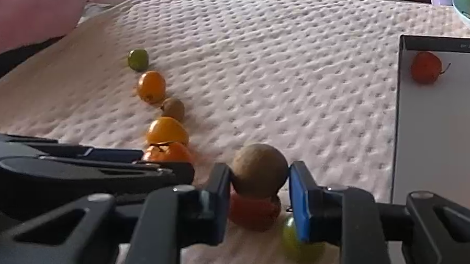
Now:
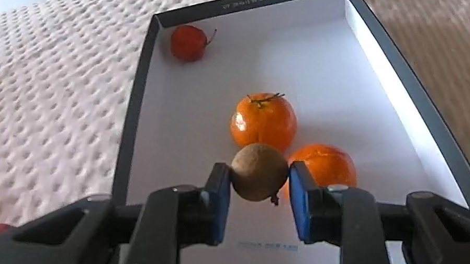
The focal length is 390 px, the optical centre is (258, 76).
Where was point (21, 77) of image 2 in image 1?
[243, 55]
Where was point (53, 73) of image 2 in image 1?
[280, 61]
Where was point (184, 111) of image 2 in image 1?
[422, 124]
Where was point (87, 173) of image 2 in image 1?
[329, 155]
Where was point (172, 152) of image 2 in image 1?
[413, 155]
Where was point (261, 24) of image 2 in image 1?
out of view
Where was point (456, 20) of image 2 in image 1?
out of view
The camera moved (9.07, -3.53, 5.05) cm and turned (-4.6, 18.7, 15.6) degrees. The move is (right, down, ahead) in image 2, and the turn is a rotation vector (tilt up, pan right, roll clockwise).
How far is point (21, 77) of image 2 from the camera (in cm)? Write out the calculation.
In image 1: (243, 55)
Lens distortion: too large to triangulate
Depth ≈ 37.2 cm
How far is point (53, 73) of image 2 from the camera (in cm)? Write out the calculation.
In image 1: (280, 61)
Lens distortion: too large to triangulate
Depth ≈ 36.5 cm
